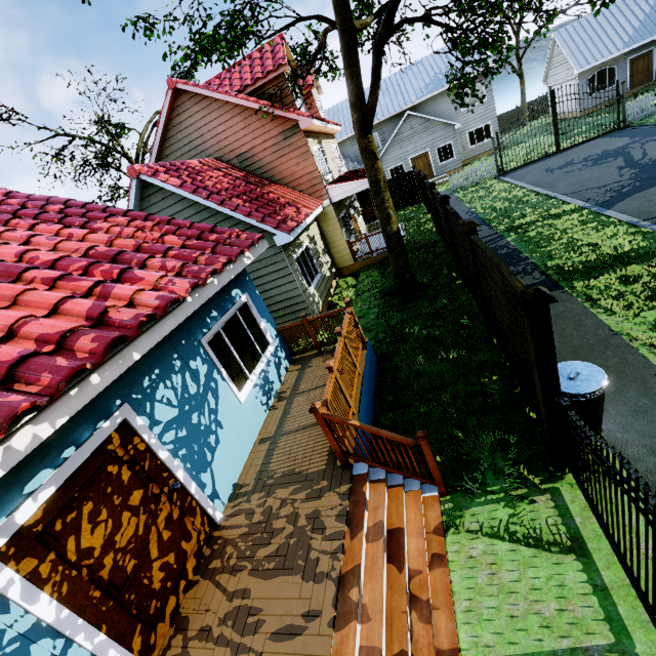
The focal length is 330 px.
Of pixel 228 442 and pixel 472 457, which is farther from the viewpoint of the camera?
pixel 228 442

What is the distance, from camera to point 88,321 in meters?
3.61

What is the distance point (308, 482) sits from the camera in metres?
4.70

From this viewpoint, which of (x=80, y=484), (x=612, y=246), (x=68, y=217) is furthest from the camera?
(x=612, y=246)

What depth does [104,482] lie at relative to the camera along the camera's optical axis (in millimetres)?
3516

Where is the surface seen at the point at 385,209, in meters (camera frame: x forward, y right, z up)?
(9.32, 1.65, 3.36)

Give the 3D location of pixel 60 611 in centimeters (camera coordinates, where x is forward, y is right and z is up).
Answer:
(284, -231, -246)

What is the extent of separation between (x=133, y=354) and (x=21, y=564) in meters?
1.92

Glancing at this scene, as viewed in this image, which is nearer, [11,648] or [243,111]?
[11,648]

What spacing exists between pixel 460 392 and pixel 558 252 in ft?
21.0

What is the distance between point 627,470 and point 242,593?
395 cm

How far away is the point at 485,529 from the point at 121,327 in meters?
4.89

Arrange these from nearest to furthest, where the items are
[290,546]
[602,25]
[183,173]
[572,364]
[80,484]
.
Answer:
[80,484], [290,546], [572,364], [183,173], [602,25]

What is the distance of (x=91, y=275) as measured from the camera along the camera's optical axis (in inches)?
180

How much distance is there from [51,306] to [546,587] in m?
6.09

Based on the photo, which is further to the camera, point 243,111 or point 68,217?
point 243,111

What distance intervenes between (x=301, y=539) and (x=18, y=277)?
4862 millimetres

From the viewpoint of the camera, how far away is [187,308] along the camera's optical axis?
4422 mm

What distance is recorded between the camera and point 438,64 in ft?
93.9

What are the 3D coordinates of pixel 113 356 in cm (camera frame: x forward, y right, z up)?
(328, -215, -28)

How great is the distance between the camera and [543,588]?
3.36m

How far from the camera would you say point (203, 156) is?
13906mm

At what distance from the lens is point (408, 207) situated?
22.7 meters
